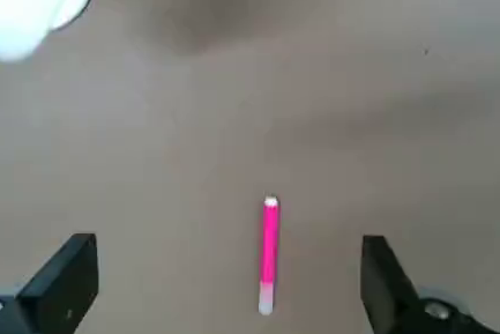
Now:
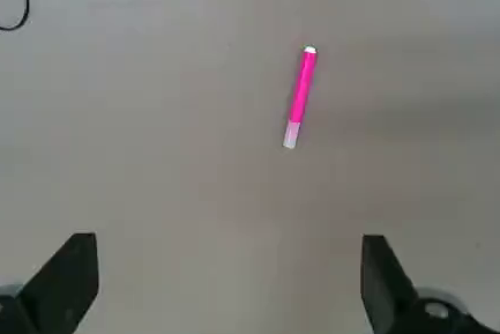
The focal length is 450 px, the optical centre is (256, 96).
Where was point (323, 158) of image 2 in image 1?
[308, 317]
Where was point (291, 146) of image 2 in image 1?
[269, 310]
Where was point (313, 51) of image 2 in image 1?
[275, 202]
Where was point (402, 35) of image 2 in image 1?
[369, 167]
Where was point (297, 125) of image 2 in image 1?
[271, 284]
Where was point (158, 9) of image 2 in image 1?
[97, 181]
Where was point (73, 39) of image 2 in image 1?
[5, 227]
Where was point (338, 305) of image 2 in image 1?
out of view
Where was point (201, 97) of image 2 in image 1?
[158, 270]
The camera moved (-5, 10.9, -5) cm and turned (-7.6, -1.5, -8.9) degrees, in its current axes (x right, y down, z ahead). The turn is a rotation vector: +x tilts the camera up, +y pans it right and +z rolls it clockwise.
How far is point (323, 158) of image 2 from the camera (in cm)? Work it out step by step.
Match in image 1: (308, 317)
Lens distortion: small
Corrected for the turn = (308, 317) rotated by (7.6, 1.5, 8.9) degrees = (288, 254)
Parallax in y = 254 - 158 = 96 px
Pixels from centre = 254 - 96 = 158 px
Depth = (focal length × move down - pixels from centre × move ahead) / parallax = (450 × 10.9 - 158 × (-5)) / 96 = (4905 - (-790)) / 96 = 5695 / 96 = 59.3 cm
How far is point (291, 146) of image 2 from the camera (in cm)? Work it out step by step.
Match in image 1: (269, 310)
Lens distortion: small
Corrected for the turn = (269, 310) rotated by (7.6, 1.5, 8.9) degrees = (253, 241)
Parallax in y = 241 - 146 = 95 px
Pixels from centre = 241 - 96 = 145 px
Depth = (focal length × move down - pixels from centre × move ahead) / parallax = (450 × 10.9 - 145 × (-5)) / 95 = (4905 - (-725)) / 95 = 5630 / 95 = 59.3 cm
